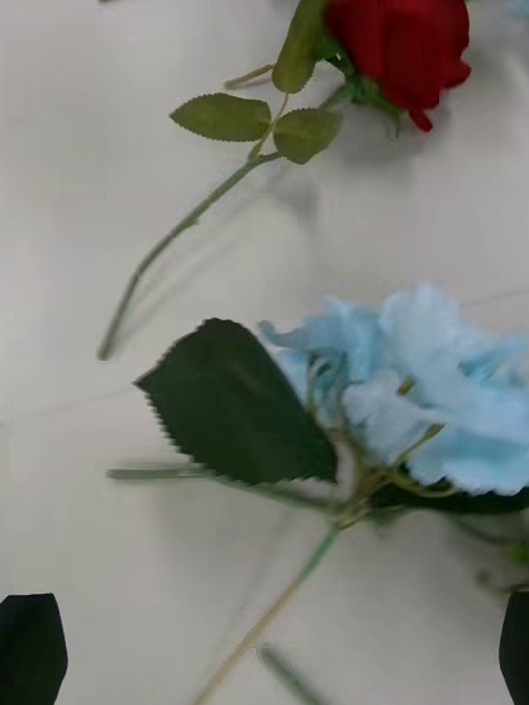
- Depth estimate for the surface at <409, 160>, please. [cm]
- Approximately 32.1 cm.
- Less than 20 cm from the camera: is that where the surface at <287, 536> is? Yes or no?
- No.
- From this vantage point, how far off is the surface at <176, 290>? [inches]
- Approximately 13.4 in.
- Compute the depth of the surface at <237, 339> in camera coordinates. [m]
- Approximately 0.223 m.
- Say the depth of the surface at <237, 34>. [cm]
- Approximately 39.5 cm.
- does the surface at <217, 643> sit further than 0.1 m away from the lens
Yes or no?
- Yes.
